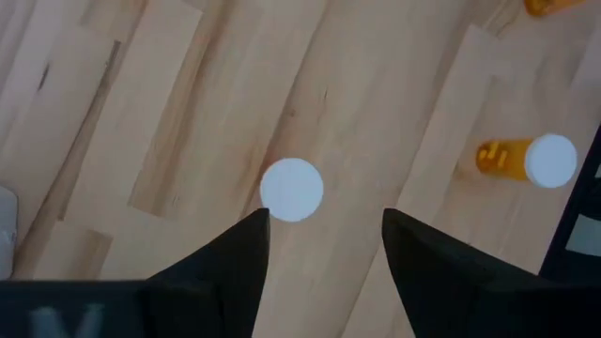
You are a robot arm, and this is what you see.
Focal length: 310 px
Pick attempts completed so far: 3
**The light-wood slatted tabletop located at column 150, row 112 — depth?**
That's 25.2 cm.

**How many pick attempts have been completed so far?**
So far, 3 pick attempts have been completed.

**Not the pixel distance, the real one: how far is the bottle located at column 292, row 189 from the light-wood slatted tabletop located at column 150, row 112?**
Around 14.0 cm, point to point.

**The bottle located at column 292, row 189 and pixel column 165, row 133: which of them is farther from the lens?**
I think pixel column 165, row 133.

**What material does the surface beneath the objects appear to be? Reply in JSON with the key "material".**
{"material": "wood"}

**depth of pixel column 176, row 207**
About 26.2 cm.

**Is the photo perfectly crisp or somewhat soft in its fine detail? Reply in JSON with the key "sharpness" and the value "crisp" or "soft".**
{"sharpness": "soft"}

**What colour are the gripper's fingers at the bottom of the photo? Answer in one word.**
Black

